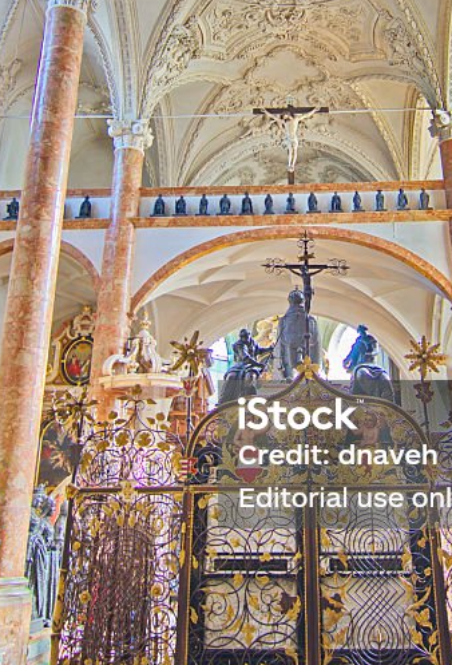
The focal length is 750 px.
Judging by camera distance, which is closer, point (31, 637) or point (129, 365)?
point (31, 637)

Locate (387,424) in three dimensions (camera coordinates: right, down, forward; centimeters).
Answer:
(98, 54, 458)

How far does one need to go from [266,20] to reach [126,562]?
45.2ft

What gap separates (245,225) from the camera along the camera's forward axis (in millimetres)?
14449

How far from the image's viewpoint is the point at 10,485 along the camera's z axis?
28.2ft

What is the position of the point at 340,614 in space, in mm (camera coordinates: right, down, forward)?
(602, 1428, 4068)

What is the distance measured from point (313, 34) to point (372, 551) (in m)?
14.1

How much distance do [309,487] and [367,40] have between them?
45.3 feet

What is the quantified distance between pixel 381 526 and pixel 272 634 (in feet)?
2.70

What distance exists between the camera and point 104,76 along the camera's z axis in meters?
16.5

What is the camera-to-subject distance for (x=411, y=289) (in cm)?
1782

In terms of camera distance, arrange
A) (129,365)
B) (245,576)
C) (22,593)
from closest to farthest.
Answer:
1. (245,576)
2. (22,593)
3. (129,365)

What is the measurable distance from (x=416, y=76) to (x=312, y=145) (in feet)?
19.4

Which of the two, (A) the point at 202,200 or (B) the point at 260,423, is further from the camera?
(A) the point at 202,200

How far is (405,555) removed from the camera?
428cm

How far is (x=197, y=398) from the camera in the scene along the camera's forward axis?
32.8 ft

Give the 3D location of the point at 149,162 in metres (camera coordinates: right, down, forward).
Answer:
(-1.93, -4.33, 18.91)

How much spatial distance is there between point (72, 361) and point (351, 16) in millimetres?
10281

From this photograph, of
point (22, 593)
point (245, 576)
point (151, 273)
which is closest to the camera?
point (245, 576)

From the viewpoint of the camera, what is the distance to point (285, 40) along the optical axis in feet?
53.4

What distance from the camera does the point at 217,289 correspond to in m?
19.4

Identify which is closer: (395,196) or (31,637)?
(31,637)

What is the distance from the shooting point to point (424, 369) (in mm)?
7300
